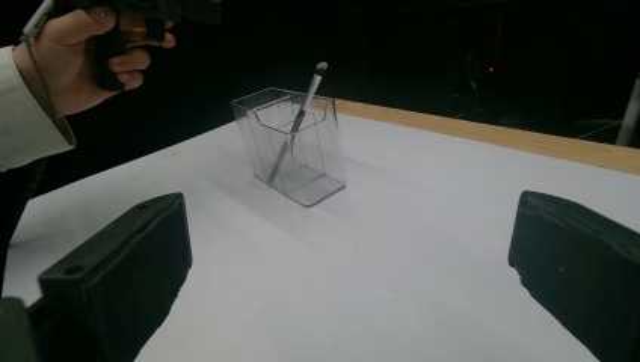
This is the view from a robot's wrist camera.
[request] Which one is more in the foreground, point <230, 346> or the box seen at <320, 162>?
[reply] point <230, 346>
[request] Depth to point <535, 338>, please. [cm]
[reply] 19.2 cm
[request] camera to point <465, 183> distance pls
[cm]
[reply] 34.0 cm
